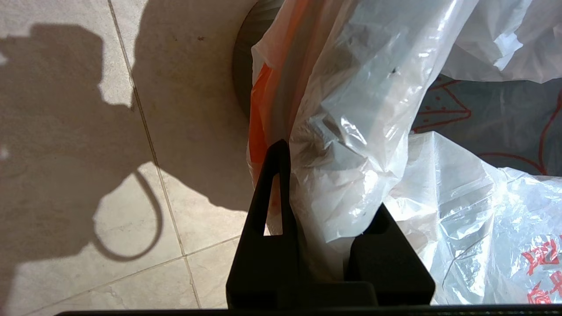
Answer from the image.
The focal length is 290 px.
Q: From the camera, how far is the spot at (147, 213)? Measure in mm.
A: 327 mm
Q: What's the distance from my viewpoint to the spot at (141, 302)? Measure in mm.
A: 353 mm
Q: From the camera, how far is the spot at (18, 300)? Measure in mm.
A: 295 mm
Q: Where along the depth axis is the spot at (95, 112), counting from the camera? Measure in mm.
A: 280 mm
Q: I'd like the distance from the camera to the spot at (200, 228). Measure in mm.
A: 360 mm
Q: Estimate how far from the lens the spot at (218, 238) is. Measure in mm.
A: 374 mm
